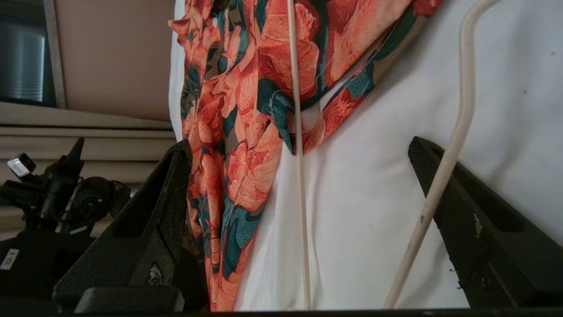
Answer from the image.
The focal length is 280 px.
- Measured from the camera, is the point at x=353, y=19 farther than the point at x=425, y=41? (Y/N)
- Y
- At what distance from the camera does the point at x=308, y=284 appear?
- 17.6 centimeters
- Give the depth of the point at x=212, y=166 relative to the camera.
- 34.9 centimeters
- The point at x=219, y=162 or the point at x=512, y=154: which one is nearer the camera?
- the point at x=512, y=154
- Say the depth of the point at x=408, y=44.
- 11.6 centimeters
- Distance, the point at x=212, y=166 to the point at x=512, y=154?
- 30.8 centimeters
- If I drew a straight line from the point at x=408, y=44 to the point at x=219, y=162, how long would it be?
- 28.1 centimeters
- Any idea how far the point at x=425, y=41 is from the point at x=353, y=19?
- 4.3 centimeters
